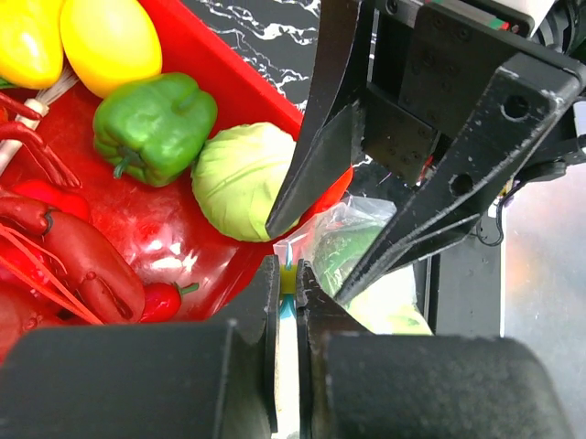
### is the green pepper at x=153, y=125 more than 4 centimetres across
yes

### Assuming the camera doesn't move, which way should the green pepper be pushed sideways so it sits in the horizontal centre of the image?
right

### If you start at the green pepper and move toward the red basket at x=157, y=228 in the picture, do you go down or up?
down

